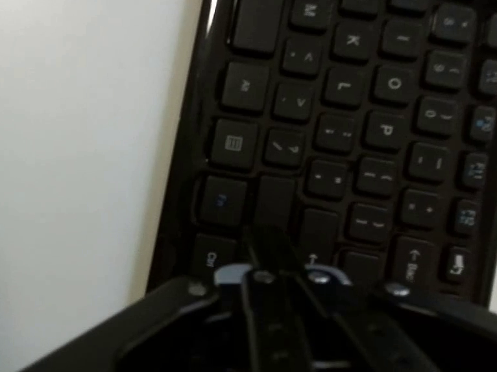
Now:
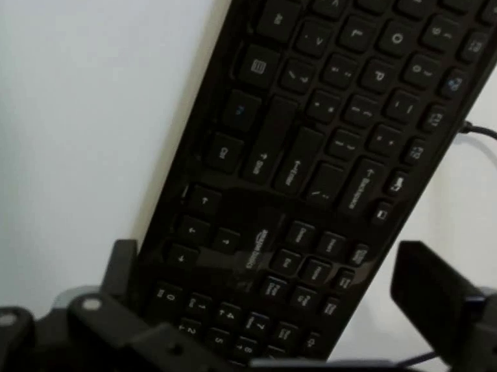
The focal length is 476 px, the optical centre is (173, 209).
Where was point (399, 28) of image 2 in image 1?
[393, 71]
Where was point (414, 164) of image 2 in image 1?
[469, 234]
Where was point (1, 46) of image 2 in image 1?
out of view
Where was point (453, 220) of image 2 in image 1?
out of view
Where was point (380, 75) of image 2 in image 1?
[388, 129]
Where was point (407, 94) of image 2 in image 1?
[429, 146]
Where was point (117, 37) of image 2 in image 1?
[58, 142]
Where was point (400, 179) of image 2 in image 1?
[458, 257]
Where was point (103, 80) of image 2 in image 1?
[47, 194]
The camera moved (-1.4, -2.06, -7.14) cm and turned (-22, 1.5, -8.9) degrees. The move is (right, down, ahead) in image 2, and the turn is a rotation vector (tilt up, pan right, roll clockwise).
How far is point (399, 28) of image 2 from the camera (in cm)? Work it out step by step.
Match in image 1: (393, 71)
Lens distortion: small
Without the rotation = (393, 71) rotated by (22, -1.5, 8.9) degrees = (458, -114)
Disparity in y = -114 - 28 = -142 px
Pixels from centre = -114 - 209 = -323 px
Depth = (focal length × move down - pixels from centre × move ahead) / disparity = (476 × (-2.06) - (-323) × (-7.14)) / (-142) = (-980.56 - 2306.22) / (-142) = -3286.78 / (-142) = 23.1 cm
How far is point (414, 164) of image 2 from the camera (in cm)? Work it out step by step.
Match in image 1: (469, 234)
Lens distortion: small
Without the rotation = (469, 234) rotated by (22, -1.5, 8.9) degrees = (469, 94)
Disparity in y = 94 - 164 = -70 px
Pixels from centre = 94 - 209 = -115 px
Depth = (focal length × move down - pixels from centre × move ahead) / disparity = (476 × (-2.06) - (-115) × (-7.14)) / (-70) = (-980.56 - 821.1) / (-70) = -1801.66 / (-70) = 25.7 cm
